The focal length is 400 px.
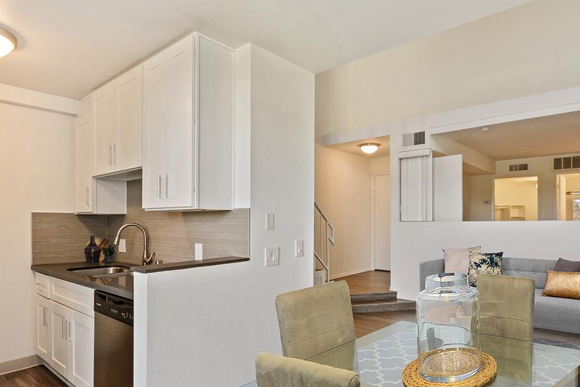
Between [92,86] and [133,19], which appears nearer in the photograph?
[133,19]

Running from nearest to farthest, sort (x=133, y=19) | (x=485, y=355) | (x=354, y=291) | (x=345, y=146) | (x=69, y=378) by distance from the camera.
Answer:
(x=485, y=355) < (x=133, y=19) < (x=69, y=378) < (x=354, y=291) < (x=345, y=146)

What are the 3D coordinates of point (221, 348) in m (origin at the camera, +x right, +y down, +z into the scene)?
(-0.42, 0.95, 2.38)

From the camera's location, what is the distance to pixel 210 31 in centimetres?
250

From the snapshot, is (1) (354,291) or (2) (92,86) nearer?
(2) (92,86)

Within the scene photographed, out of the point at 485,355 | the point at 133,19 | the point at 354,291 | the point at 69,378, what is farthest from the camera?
the point at 354,291

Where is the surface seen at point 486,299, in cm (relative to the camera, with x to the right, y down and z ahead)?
(113, 61, 224)

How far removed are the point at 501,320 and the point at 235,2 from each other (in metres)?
2.27

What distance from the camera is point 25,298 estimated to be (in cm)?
356

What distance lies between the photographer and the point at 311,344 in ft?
5.87

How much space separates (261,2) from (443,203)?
5.03m

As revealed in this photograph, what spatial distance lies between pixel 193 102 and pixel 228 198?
646 millimetres

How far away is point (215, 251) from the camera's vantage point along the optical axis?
9.35ft

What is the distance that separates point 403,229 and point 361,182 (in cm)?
235

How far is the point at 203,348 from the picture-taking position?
228 centimetres

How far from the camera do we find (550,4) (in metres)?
5.63

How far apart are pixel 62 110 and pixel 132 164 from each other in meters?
1.39

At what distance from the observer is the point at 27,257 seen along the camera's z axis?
3.62 metres

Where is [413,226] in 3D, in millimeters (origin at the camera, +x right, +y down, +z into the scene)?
(2015, 540, 6431)

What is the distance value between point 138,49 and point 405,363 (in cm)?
257

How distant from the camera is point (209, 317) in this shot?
2335 mm

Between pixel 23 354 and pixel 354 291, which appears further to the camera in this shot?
pixel 354 291

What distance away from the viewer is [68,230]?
3.91m
